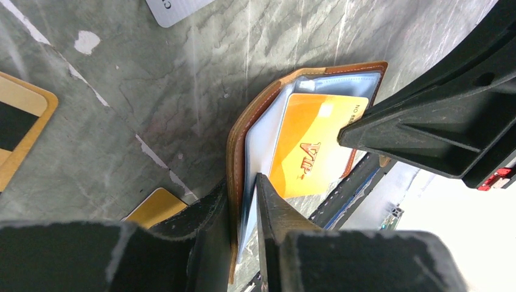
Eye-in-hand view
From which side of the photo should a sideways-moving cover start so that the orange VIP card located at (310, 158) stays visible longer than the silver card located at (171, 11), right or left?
Left.
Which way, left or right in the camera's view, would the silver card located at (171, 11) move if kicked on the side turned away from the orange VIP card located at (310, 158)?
Right.
